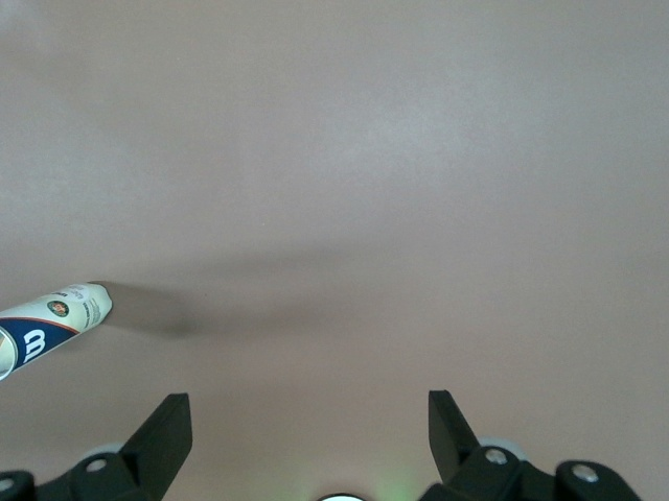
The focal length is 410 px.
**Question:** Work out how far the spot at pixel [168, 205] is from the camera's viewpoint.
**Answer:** 638 millimetres

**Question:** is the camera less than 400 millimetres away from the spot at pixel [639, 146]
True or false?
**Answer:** false

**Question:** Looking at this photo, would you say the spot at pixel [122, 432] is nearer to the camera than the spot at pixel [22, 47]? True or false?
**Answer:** false

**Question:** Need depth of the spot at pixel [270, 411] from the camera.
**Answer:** 692 millimetres

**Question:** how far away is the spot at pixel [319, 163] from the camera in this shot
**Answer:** 622 millimetres

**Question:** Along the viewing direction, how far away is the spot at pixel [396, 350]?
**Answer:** 669 millimetres

